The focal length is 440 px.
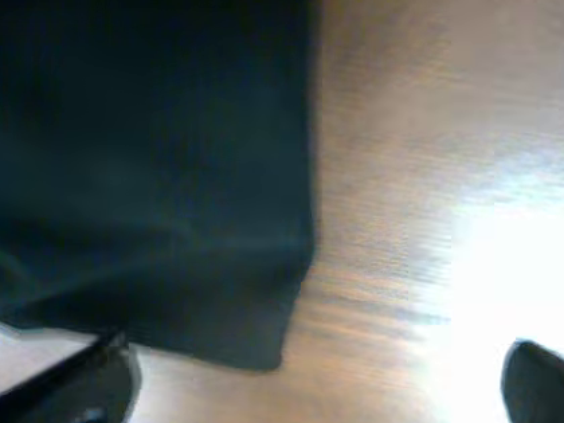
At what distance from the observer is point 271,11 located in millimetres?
126

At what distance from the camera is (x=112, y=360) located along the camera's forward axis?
0.090 m

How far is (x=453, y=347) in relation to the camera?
17.4 centimetres

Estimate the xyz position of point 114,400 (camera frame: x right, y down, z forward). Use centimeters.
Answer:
(-3.3, 3.8, 9.1)

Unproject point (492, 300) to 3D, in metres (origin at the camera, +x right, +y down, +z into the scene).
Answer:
(0.079, 0.033, 0.159)

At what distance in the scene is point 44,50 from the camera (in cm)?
14.2

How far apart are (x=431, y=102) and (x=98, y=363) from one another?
0.110 m

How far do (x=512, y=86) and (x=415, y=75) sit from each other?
0.028 metres

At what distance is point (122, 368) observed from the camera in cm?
9.5

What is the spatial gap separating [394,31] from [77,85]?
101 millimetres

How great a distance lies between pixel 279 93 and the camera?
5.39 inches

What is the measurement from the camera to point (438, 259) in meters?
0.155

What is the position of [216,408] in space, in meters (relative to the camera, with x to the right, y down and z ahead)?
(-0.032, 0.100, 0.226)

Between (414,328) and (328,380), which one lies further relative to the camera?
(328,380)

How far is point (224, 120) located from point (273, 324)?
8.8 centimetres

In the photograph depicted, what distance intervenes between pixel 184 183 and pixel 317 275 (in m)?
0.062

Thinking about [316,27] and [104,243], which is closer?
[316,27]

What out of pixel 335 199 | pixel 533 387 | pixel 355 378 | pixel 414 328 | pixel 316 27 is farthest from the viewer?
pixel 355 378

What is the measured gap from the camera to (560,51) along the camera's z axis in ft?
0.374

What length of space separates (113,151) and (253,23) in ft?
0.208

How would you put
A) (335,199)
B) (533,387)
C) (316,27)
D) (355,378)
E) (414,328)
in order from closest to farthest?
(533,387), (316,27), (335,199), (414,328), (355,378)

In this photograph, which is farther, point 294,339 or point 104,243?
point 294,339

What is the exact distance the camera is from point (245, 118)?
0.141m
